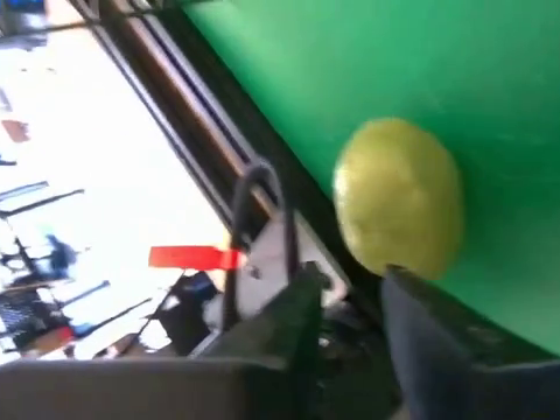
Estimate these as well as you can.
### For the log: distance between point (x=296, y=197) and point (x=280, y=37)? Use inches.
Around 3.0 inches

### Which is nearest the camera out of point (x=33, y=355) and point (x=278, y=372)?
Point (x=278, y=372)

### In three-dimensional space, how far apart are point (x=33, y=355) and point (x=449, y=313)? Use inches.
Around 134.9 inches

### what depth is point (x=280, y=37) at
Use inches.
Around 6.9 inches

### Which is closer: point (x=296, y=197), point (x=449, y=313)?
Point (x=449, y=313)

